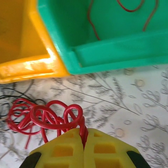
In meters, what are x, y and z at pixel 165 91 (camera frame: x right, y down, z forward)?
(0.076, 0.007, 0.128)

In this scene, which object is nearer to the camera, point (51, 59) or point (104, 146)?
point (104, 146)

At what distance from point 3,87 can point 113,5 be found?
0.212m

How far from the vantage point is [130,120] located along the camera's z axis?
5.39 inches

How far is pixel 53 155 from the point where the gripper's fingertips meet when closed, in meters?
0.031

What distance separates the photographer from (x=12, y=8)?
0.689 ft

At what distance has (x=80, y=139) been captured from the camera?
75 millimetres

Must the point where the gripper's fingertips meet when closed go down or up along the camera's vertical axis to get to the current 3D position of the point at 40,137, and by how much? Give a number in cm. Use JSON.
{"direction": "down", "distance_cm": 3.7}

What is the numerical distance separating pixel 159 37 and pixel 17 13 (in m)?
0.217

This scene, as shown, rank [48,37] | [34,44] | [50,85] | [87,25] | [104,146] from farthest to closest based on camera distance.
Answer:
[34,44]
[50,85]
[87,25]
[48,37]
[104,146]

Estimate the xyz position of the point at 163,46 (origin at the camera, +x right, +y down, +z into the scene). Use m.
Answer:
(0.058, -0.027, 0.099)

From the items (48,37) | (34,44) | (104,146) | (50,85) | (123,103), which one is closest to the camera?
(104,146)

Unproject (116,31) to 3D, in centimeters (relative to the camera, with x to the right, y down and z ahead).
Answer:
(3.6, -5.8, 15.0)

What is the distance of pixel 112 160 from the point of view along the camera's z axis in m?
0.059

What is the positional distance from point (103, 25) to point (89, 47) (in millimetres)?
59

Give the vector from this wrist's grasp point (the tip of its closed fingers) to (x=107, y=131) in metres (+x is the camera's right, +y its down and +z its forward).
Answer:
(0.025, 0.015, 0.052)

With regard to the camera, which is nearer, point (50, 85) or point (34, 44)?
point (50, 85)

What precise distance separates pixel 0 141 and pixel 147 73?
0.239m

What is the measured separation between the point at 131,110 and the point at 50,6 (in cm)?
11.8

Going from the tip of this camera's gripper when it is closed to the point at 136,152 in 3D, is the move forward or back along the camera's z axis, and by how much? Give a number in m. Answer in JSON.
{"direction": "back", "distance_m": 0.030}

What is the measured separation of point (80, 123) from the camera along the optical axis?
90 mm

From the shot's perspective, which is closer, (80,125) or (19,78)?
(80,125)

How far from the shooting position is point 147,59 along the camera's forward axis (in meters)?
0.108

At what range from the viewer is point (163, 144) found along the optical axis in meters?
0.122

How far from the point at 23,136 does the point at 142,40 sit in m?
0.195

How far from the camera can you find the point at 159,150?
0.403ft

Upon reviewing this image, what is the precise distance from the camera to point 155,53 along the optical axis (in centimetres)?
10.4
